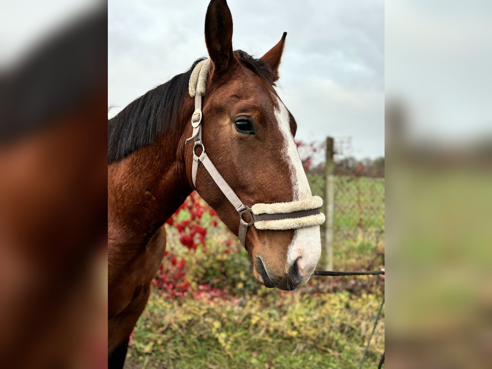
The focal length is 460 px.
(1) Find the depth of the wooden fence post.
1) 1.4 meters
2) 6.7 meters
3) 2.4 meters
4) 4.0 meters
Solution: 4
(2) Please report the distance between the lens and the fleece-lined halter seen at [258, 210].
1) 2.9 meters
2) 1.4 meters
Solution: 2
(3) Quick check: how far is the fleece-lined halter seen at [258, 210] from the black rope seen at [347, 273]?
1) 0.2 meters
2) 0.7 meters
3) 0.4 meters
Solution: 3
